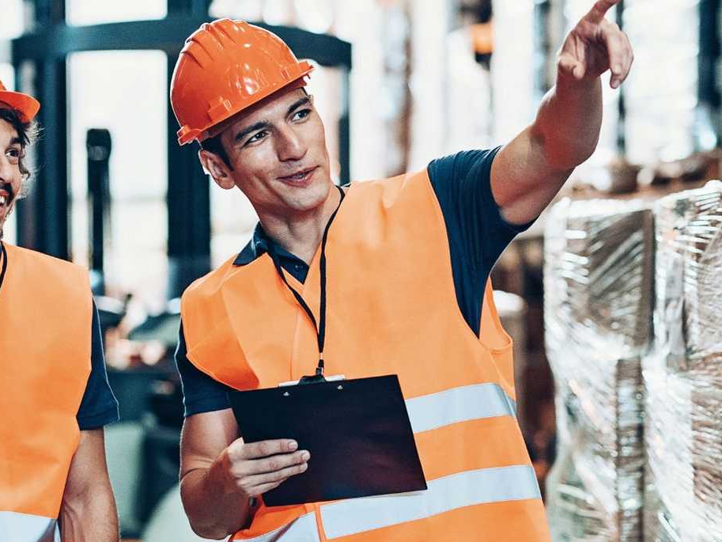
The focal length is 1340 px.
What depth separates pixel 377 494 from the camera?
227cm

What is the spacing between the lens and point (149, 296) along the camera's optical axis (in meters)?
13.8

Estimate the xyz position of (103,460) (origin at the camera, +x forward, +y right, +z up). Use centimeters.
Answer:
(273, -52, -38)

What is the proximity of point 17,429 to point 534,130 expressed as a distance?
3.72ft

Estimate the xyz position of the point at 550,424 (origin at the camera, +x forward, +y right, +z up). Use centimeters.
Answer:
(797, 113, -92)

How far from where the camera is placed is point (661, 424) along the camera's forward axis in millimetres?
3130

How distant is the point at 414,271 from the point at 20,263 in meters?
0.86

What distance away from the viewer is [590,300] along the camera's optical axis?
3.63 m

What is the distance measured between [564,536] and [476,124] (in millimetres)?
6731

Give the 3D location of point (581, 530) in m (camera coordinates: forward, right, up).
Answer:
(3.73, 0.62, -0.73)

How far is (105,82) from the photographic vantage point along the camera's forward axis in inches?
272

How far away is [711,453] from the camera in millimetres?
2768

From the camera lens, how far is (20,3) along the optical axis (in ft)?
23.9

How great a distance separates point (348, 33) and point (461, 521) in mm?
11410

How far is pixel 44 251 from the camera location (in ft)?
21.2

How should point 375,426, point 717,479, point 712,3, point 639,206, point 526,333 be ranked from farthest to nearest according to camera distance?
point 526,333 > point 712,3 > point 639,206 > point 717,479 > point 375,426

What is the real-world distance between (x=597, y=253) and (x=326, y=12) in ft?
35.7

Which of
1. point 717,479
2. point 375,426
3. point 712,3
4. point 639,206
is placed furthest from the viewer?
point 712,3

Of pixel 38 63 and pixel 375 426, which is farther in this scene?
pixel 38 63

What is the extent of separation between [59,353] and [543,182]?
103 cm

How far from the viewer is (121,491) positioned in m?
6.56

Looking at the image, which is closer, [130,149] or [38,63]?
[38,63]

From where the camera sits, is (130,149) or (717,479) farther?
(130,149)
